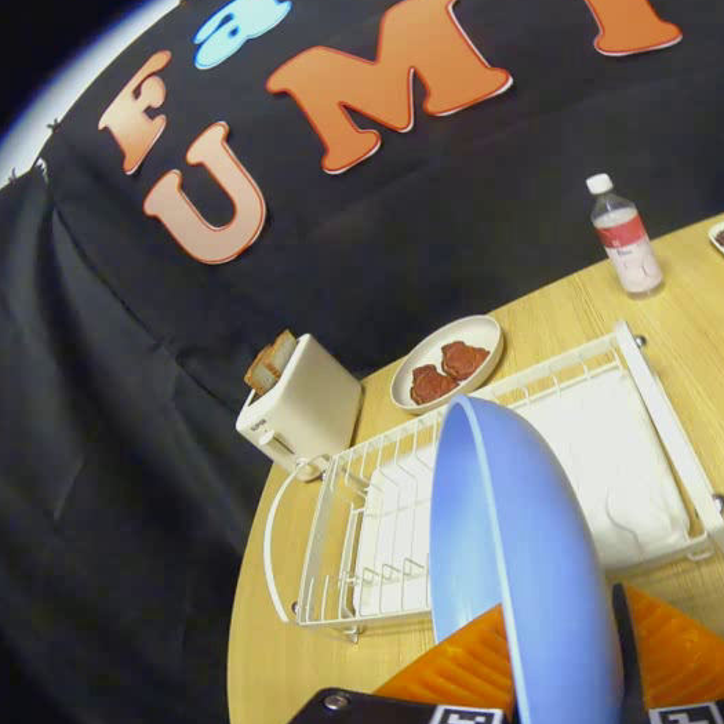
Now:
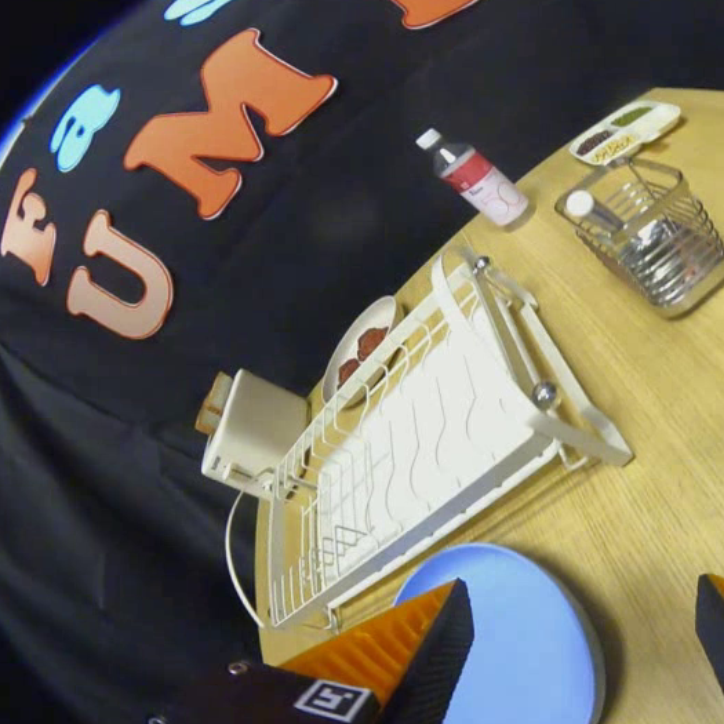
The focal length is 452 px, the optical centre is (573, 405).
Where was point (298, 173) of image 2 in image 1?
[438, 159]
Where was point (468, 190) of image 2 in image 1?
[616, 249]
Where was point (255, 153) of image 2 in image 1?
[404, 124]
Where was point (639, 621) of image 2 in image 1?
hidden
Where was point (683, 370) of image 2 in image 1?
out of view
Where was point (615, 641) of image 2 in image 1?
hidden
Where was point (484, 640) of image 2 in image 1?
[554, 688]
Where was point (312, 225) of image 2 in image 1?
[432, 218]
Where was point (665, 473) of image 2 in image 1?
out of view
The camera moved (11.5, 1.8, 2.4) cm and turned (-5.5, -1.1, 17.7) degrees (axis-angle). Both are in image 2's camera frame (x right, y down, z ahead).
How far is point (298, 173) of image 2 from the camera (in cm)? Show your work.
Match in image 1: (438, 159)
Lens distortion: too large to triangulate
Depth by eye: about 54.3 cm
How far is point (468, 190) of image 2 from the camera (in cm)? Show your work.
Match in image 1: (616, 249)
Lens distortion: too large to triangulate
Depth by eye: about 47.0 cm
